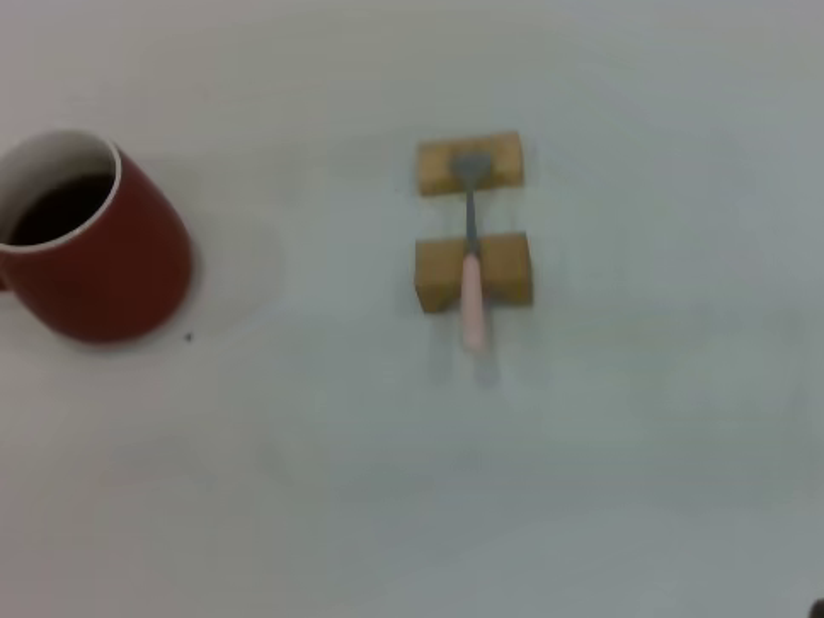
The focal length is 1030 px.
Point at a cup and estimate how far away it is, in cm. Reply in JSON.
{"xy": [91, 244], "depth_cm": 52.1}
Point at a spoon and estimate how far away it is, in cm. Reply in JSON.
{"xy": [472, 271], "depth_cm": 55.0}
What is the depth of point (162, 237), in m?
0.566
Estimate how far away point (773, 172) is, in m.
0.615
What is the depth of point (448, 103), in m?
0.660
